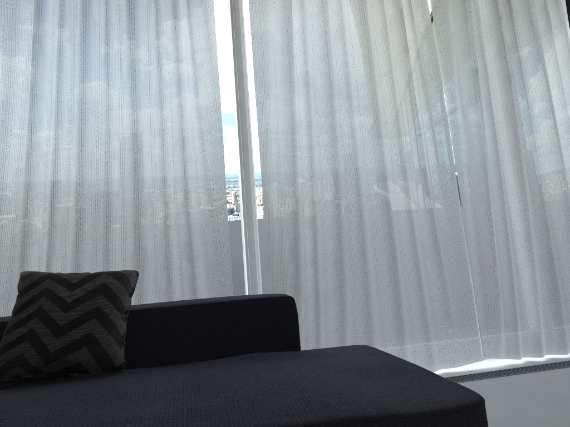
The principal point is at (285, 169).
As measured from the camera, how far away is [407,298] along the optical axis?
2616 millimetres

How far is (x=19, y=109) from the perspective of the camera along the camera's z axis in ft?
8.13

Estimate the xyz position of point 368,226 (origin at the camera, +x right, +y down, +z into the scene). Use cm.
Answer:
(45, 31, 266)

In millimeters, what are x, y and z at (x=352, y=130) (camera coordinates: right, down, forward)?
(369, -216, 2702)

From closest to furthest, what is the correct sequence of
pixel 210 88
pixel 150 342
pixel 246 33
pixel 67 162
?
pixel 150 342 < pixel 67 162 < pixel 210 88 < pixel 246 33

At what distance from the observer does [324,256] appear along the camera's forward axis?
102 inches

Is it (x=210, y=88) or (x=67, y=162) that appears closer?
(x=67, y=162)

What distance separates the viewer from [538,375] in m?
2.35

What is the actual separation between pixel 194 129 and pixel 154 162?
0.27 meters

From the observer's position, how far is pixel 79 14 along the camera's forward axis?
8.49ft

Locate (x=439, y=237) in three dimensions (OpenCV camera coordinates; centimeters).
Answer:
(85, 37, 270)

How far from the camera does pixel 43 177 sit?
2.43 m

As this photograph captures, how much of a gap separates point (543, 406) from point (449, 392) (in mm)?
1040

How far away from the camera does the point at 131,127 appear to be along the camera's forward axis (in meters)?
2.50

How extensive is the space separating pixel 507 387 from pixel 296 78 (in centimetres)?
184

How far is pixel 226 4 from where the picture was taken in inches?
114

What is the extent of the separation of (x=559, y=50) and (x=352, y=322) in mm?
2160

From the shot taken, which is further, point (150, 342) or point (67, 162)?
point (67, 162)

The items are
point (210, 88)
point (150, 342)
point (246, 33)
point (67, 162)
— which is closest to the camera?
point (150, 342)

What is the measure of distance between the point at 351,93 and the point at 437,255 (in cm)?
100

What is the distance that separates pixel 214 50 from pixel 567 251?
7.56 ft

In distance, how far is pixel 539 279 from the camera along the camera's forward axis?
9.10 ft

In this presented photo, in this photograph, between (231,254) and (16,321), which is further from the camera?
(231,254)
